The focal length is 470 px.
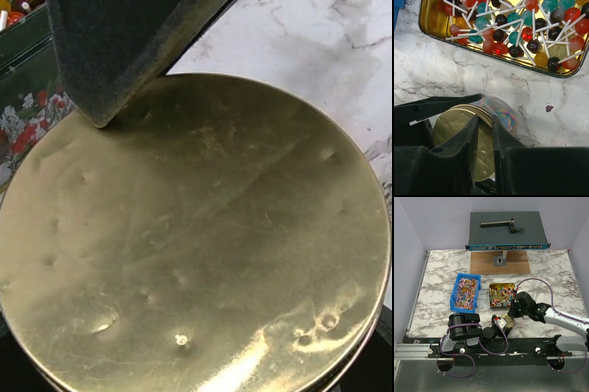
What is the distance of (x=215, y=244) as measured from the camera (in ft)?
0.300

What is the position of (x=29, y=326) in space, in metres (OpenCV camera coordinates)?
(-0.031, 0.024, 0.085)

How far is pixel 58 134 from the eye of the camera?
0.360 ft

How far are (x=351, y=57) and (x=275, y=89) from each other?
0.129 m

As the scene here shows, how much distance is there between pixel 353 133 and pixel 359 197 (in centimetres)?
10.9

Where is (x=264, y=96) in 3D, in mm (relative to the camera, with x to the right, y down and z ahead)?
(17, -24, 112)

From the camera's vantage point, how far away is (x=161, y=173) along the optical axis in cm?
10.1

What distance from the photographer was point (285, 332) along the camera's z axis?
0.265 ft

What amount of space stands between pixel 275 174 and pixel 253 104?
0.021 metres

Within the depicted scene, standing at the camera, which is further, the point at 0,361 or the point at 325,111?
the point at 325,111

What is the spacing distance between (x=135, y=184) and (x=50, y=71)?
9.3 centimetres

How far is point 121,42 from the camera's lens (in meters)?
0.091

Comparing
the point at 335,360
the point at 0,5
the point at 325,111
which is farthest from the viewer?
the point at 0,5

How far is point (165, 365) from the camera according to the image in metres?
0.079

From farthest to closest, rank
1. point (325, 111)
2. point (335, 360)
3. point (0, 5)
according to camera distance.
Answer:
point (0, 5)
point (325, 111)
point (335, 360)

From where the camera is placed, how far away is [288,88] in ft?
0.695

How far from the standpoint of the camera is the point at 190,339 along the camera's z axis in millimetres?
81

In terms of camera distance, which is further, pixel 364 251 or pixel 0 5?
pixel 0 5

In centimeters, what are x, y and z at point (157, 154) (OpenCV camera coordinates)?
(-0.8, -0.9, 10.4)

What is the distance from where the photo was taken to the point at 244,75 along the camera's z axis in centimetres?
21.7

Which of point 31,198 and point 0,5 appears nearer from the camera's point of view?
point 31,198

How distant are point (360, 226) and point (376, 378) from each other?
35 mm

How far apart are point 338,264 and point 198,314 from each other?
0.028 meters
